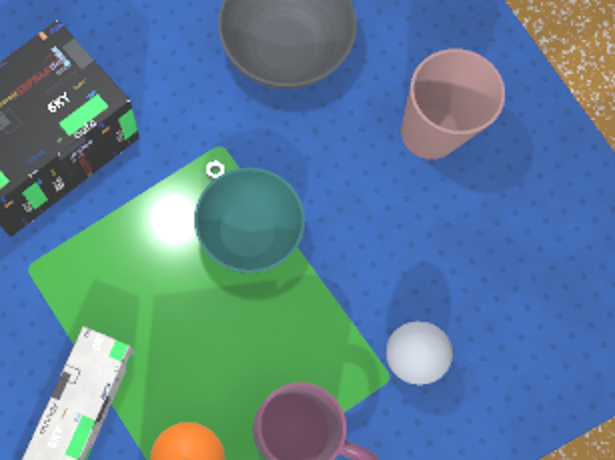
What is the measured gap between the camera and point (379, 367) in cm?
65.5

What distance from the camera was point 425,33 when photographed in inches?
30.37

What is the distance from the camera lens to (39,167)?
1.945ft

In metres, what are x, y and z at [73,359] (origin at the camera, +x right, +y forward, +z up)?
(-0.207, 0.582, -0.114)

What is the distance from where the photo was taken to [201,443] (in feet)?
1.83

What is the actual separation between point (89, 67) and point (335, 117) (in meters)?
0.25

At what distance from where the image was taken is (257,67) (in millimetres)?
732

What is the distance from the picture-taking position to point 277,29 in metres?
0.75

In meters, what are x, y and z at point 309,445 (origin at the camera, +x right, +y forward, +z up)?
(0.002, 0.619, -0.196)

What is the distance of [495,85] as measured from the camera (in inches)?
26.50

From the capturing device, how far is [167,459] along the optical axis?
0.55 m

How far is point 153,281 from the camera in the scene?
65.2cm

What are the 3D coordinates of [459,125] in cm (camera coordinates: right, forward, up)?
(14.6, 73.3, 10.2)
